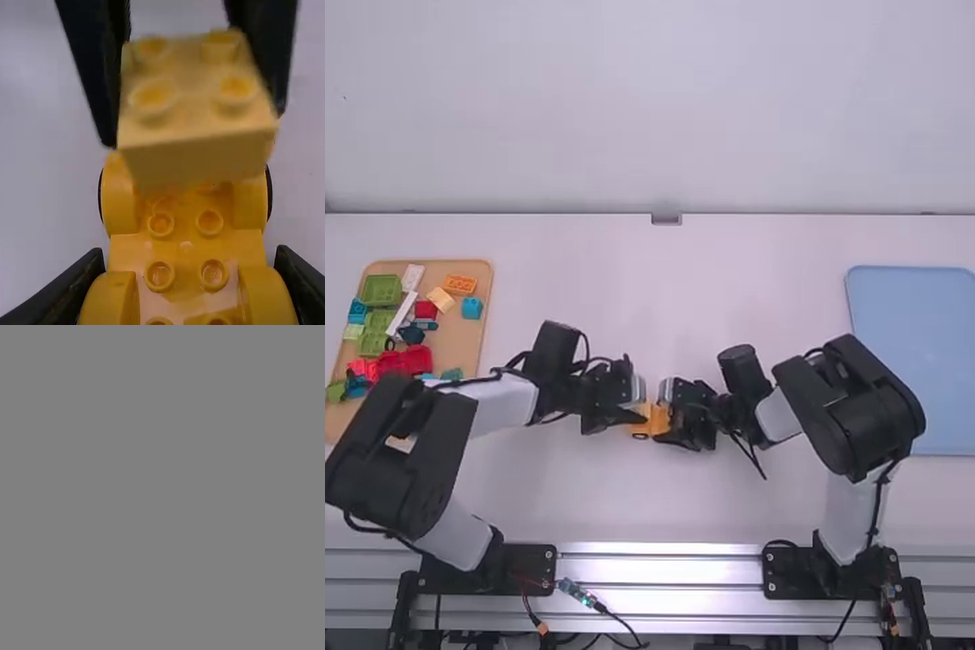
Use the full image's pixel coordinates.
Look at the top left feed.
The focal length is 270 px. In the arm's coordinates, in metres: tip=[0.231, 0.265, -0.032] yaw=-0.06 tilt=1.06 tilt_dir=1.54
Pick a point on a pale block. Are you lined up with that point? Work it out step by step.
Pale block: pixel (192, 129)
Going straight down, the gripper lands at: (191, 263)
Offset right in the image ≈ 0.004 m
Offset up in the image ≈ 0.011 m
Image right, in the arm's axes = (cos(yaw), sin(yaw)) = (cos(-0.06), sin(-0.06)) = (0.998, -0.060)
Image up, in the arm's axes = (-sin(yaw), cos(yaw)) = (0.060, 0.998)
Move = offset right × image right + offset up × image up = 0.004 × (0.998, -0.060) + 0.011 × (0.060, 0.998) = (0.005, 0.011) m
Goal = tip + move = (0.231, 0.265) + (0.005, 0.011) = (0.236, 0.276) m
Distance to move = √(0.005² + 0.011²) = 0.012 m
Lined up (within 0.02 m)? 0.012 < 0.02, so yes
